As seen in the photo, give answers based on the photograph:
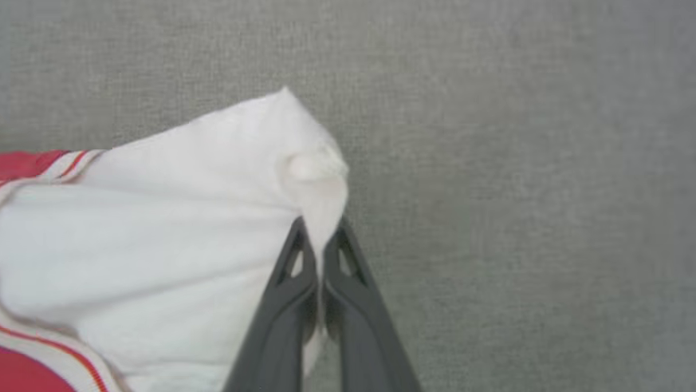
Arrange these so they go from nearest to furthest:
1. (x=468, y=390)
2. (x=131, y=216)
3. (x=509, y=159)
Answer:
(x=131, y=216) → (x=468, y=390) → (x=509, y=159)

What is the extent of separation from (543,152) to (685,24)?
0.12 m

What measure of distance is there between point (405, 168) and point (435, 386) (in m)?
0.10

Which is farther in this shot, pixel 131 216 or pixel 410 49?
pixel 410 49

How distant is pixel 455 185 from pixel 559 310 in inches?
2.89

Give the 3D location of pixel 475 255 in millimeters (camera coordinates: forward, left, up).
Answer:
(187, -59, -28)

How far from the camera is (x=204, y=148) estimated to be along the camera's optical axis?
0.14m

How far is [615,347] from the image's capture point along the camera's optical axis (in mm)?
180

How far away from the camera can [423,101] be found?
0.670ft

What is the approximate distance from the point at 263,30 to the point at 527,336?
203 mm

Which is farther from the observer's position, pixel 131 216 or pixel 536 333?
pixel 536 333

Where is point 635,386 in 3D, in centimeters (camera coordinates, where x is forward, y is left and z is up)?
(17.7, -12.7, -8.4)

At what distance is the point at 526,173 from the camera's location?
0.20 metres

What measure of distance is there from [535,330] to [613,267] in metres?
0.05

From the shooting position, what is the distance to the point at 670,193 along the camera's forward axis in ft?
0.65

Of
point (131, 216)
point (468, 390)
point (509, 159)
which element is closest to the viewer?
point (131, 216)

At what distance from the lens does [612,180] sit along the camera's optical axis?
0.20m

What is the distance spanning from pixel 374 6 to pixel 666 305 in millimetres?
208

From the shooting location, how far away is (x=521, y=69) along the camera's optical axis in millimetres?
213

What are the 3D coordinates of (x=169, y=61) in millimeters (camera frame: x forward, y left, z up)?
(206, 98, 74)

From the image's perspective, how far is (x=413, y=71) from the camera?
209mm

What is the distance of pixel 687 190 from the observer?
200mm
